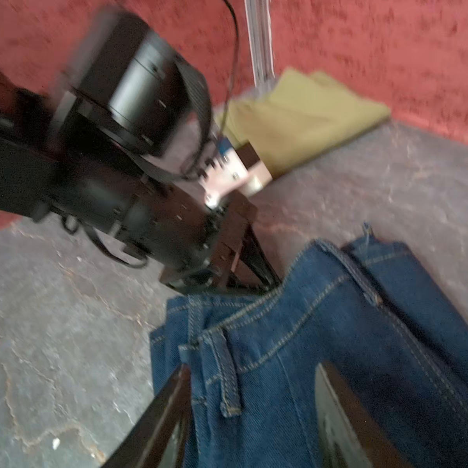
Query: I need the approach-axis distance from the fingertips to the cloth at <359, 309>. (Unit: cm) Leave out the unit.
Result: 8.9
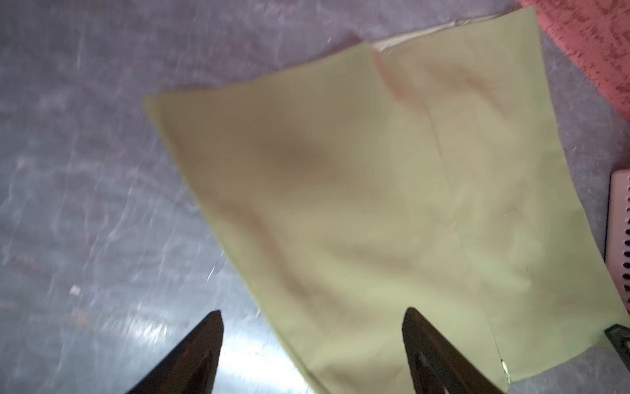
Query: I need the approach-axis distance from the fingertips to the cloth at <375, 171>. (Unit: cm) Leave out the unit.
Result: 14.9
